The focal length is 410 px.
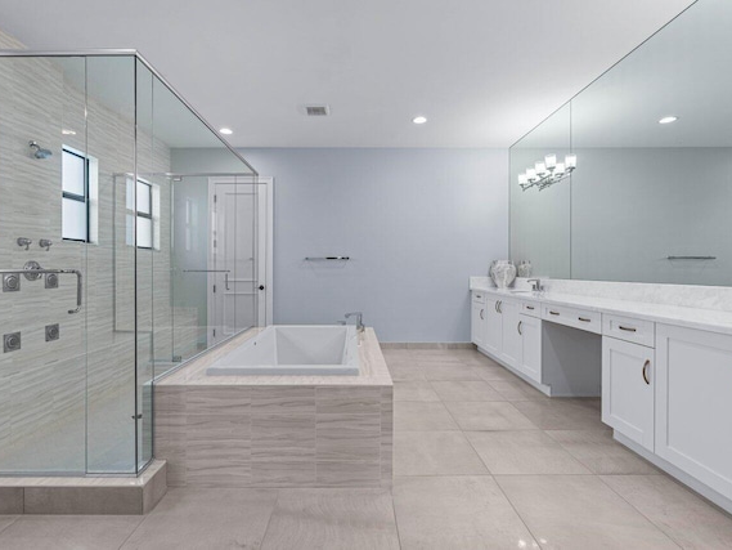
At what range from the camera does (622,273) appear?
3.12 m

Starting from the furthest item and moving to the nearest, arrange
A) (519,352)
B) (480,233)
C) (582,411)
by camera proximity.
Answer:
1. (480,233)
2. (519,352)
3. (582,411)

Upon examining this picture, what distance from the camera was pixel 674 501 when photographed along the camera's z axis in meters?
1.87

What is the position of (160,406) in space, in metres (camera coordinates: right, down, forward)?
(-0.98, 0.62, 1.90)

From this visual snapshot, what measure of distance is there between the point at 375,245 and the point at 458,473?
335 centimetres

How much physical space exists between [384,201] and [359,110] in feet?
4.59

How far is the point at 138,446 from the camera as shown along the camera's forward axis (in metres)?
1.78

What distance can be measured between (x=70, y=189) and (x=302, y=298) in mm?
3398

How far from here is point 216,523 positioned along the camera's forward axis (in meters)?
1.64

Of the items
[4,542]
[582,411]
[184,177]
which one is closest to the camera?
[4,542]

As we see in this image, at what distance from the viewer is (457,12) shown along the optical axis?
2489 mm

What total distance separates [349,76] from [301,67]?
39cm

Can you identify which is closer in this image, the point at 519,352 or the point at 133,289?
the point at 133,289

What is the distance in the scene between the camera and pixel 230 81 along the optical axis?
3343 millimetres

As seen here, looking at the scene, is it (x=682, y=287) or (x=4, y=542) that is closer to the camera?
(x=4, y=542)

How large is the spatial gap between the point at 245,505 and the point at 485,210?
439 centimetres

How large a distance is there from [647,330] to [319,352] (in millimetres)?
2393

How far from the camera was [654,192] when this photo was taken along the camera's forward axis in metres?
2.84

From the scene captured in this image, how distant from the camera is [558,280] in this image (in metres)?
4.00

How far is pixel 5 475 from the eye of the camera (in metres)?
1.70

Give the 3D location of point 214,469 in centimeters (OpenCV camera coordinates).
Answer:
(-72, 92, 190)

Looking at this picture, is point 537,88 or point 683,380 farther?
point 537,88

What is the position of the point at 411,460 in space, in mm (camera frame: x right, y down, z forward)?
(242, 1008, 2228)
